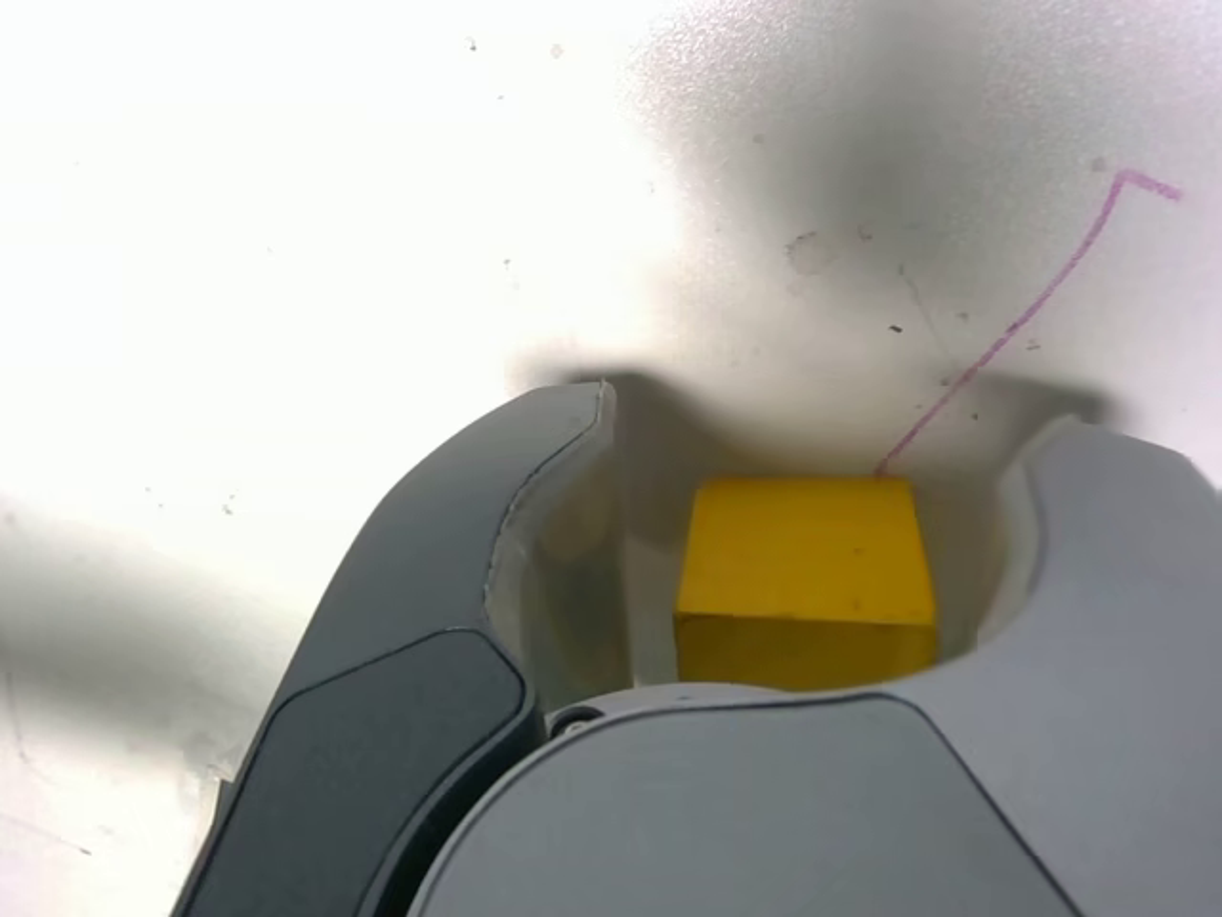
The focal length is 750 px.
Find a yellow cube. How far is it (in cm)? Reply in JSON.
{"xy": [804, 593], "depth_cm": 11.7}
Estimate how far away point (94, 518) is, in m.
0.20
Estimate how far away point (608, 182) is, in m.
0.12
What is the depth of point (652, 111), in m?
0.12
